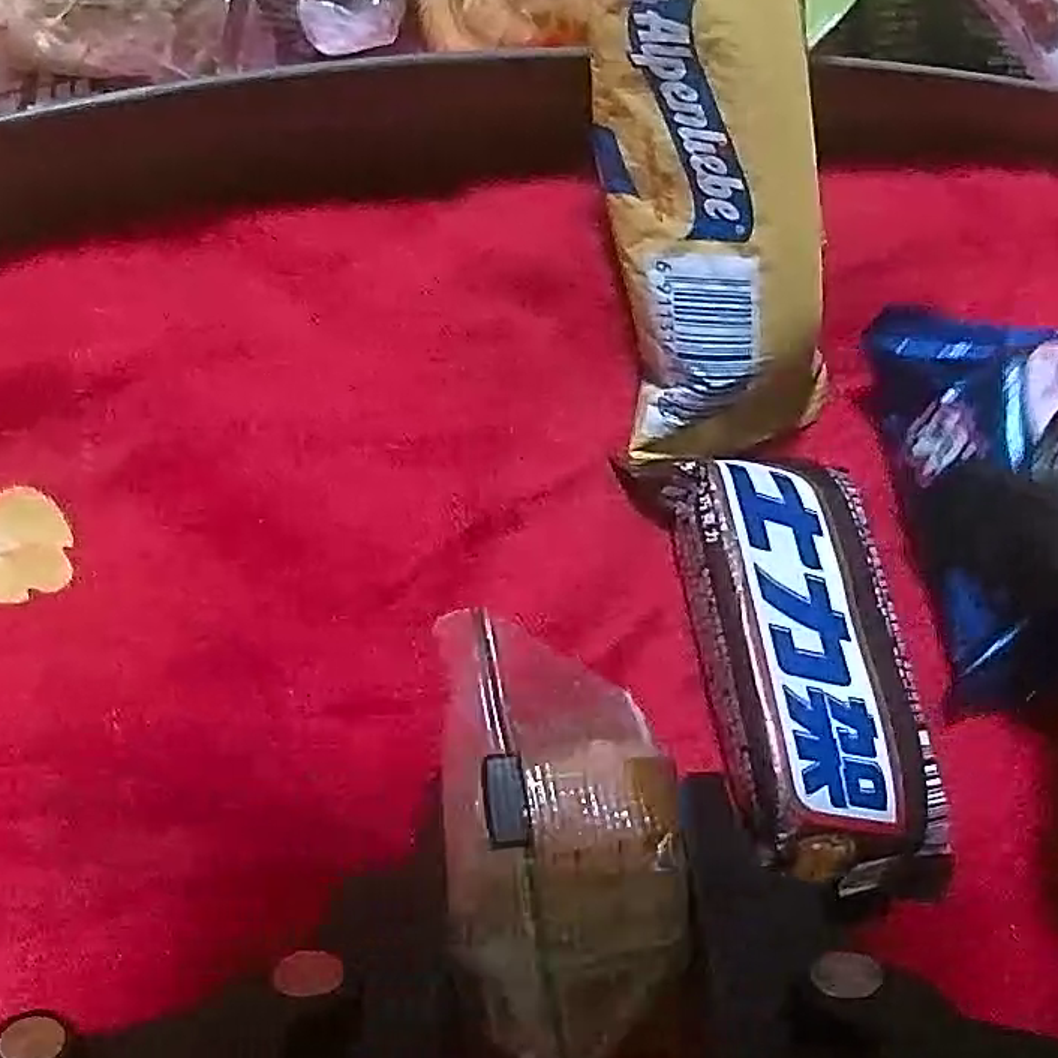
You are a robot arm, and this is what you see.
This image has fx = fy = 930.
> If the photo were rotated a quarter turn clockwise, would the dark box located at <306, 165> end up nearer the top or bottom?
Top
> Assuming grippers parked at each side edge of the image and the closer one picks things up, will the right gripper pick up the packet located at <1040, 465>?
Yes
